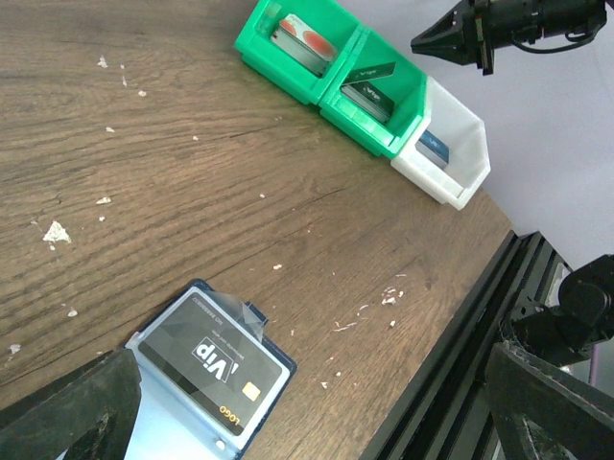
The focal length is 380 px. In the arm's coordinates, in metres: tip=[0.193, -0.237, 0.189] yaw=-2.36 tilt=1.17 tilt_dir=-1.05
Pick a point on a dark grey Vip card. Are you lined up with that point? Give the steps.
Dark grey Vip card: pixel (209, 356)
Where the gripper would land if lowered straight down: (161, 456)
Error right in the image ≈ 0.017 m
Error up in the image ≈ 0.059 m
Image right, in the arm's axes = (cos(yaw), sin(yaw)) = (cos(-2.36), sin(-2.36)) = (-0.710, -0.704)
Image up, in the arm's axes = (-sin(yaw), cos(yaw)) = (0.704, -0.710)
Move = error right * image right + error up * image up = 0.017 * (-0.710, -0.704) + 0.059 * (0.704, -0.710) = (0.029, -0.054) m
Target = tip + move = (0.193, -0.237) + (0.029, -0.054) = (0.222, -0.291) m
Length of the move = sqrt(0.029^2 + (-0.054)^2) = 0.061 m
Lined up (within 0.02 m)? 0.061 >= 0.02, so no
